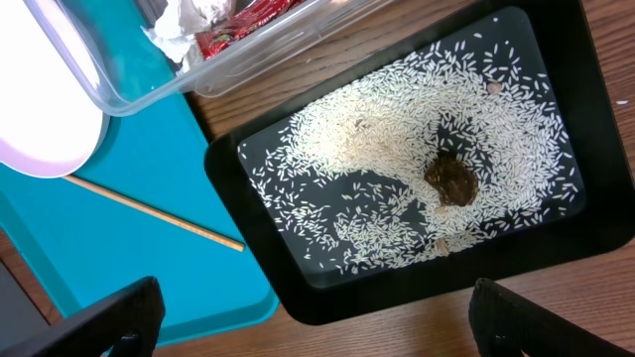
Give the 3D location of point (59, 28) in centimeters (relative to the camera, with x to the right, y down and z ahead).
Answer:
(-14.9, -8.7, 18.6)

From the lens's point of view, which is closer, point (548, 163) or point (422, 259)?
point (548, 163)

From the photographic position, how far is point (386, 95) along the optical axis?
0.827 ft

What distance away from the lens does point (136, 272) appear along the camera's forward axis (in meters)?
0.372

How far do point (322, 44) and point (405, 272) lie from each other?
0.211 metres

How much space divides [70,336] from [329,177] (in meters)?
0.232

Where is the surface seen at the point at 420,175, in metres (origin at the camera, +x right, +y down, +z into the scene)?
(0.087, -0.002, 0.266)

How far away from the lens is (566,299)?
0.272 meters

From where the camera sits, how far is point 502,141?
0.245m

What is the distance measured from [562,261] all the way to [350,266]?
168 mm

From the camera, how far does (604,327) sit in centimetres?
27.3

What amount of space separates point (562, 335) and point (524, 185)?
0.741 ft

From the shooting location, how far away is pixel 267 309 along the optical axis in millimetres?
338

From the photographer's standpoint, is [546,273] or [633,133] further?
[546,273]

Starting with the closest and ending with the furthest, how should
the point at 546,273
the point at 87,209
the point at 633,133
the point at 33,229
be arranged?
1. the point at 633,133
2. the point at 546,273
3. the point at 87,209
4. the point at 33,229

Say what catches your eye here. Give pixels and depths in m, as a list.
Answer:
- black tray [595, 227]: 0.243 m
- rice tray [397, 285]: 0.289 m

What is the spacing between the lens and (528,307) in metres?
0.072

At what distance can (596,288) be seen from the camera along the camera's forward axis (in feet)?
0.866
